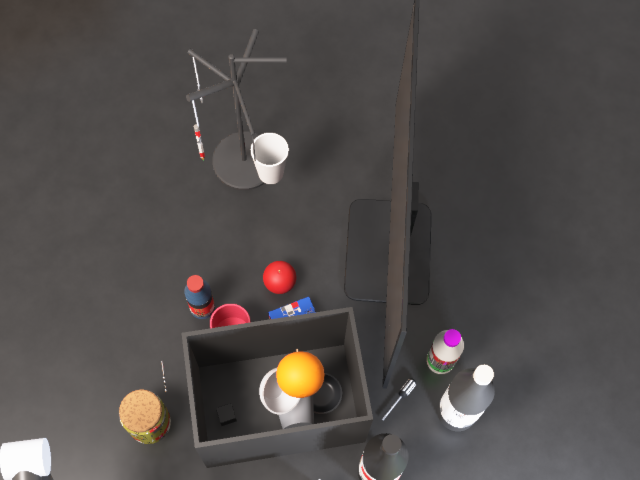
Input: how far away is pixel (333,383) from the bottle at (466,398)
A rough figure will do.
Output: 31 cm
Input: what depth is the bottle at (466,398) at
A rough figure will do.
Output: 166 cm
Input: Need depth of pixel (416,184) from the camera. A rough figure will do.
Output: 173 cm
